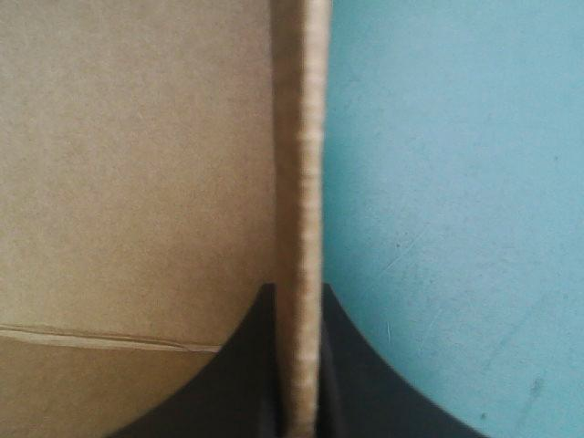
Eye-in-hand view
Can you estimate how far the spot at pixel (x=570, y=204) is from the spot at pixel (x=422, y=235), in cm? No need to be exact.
9 cm
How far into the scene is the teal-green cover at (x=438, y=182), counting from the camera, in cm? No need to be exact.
31 cm
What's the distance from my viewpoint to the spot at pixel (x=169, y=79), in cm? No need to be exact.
15 cm
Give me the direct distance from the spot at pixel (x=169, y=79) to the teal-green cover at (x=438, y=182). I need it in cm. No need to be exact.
21 cm
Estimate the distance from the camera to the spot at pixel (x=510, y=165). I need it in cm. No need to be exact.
30 cm
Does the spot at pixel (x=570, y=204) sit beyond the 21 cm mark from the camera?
yes
